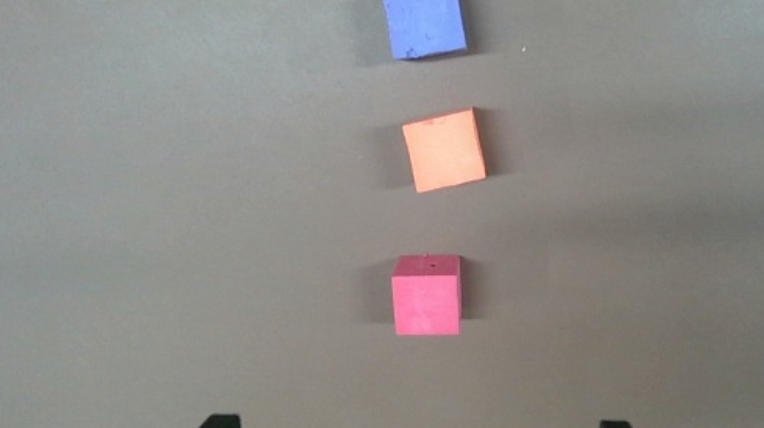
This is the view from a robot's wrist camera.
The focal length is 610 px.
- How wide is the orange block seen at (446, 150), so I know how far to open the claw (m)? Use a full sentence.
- For the orange block seen at (446, 150), the width is 0.063 m.
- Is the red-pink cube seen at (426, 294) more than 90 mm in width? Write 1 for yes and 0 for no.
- 0
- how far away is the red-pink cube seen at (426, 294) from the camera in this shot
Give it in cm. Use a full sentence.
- The red-pink cube seen at (426, 294) sits 55.8 cm from the camera.
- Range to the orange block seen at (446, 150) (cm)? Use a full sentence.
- The depth of the orange block seen at (446, 150) is 52.2 cm.
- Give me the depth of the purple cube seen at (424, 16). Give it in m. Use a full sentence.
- In camera coordinates, the purple cube seen at (424, 16) has a depth of 0.494 m.
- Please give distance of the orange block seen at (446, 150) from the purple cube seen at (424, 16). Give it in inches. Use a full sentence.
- The segment joining the orange block seen at (446, 150) and the purple cube seen at (424, 16) has a length of 4.4 in.
